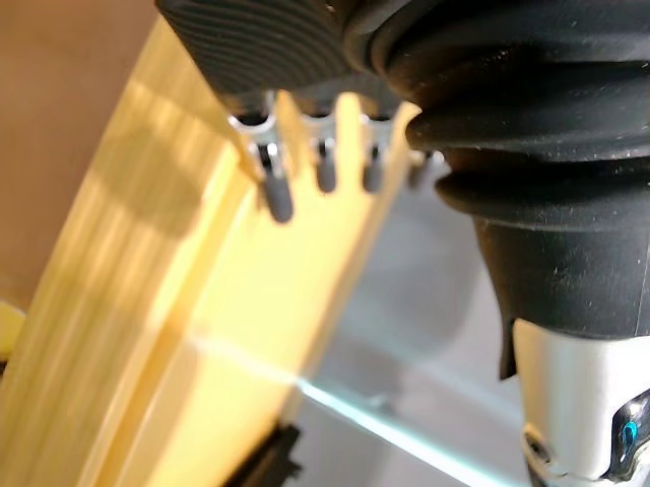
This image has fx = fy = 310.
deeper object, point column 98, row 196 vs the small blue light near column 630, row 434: Point column 98, row 196.
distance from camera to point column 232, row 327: 161 mm.
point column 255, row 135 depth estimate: 102 mm.
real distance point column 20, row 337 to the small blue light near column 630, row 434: 221 mm.
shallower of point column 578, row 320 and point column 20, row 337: Point column 578, row 320.
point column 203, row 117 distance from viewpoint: 121 mm.
